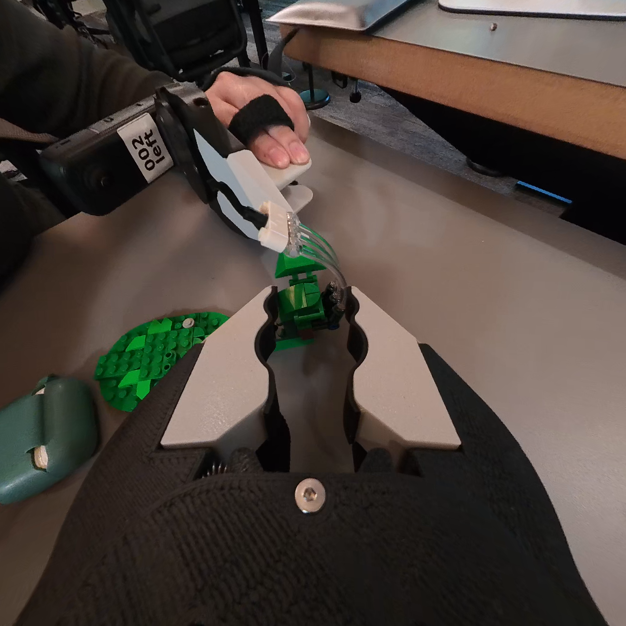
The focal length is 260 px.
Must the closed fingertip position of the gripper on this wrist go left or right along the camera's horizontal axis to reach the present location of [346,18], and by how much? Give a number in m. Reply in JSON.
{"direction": "right", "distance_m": 0.028}

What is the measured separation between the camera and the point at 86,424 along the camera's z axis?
0.496 ft

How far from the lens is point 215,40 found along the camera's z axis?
1289mm

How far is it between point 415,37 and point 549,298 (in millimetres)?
226

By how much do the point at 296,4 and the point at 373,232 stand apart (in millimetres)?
235

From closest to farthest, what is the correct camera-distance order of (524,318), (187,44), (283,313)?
(283,313)
(524,318)
(187,44)

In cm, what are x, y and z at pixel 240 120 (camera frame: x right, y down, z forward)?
(-4.3, -11.6, 15.7)

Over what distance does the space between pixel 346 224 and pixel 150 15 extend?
1.579 metres

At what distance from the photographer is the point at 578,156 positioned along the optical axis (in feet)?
0.626

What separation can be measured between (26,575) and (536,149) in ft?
1.371

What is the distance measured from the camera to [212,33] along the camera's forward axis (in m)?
1.267

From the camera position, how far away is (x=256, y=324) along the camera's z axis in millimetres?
104

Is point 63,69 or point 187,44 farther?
point 187,44

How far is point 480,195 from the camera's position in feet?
0.735

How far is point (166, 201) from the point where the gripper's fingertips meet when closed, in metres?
0.219

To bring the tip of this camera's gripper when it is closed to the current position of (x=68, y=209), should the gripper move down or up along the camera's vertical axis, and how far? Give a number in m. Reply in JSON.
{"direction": "up", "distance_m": 0.151}

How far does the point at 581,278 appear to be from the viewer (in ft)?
0.573

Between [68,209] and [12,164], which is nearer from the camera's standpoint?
[68,209]

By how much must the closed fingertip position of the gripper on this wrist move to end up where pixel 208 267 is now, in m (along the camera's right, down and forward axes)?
(-0.087, -0.024, 0.067)

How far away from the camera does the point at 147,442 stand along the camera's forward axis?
0.063 m

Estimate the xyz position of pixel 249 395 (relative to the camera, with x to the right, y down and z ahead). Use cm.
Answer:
(-1.8, 2.4, 7.5)

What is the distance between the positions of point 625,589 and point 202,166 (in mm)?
311

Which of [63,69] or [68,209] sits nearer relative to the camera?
[63,69]

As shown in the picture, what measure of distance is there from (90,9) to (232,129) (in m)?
4.646

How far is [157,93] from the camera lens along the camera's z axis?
0.176 meters

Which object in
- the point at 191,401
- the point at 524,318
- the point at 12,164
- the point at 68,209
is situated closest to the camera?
the point at 191,401

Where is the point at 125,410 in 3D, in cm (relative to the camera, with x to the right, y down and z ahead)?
(-11.3, 5.9, 15.8)
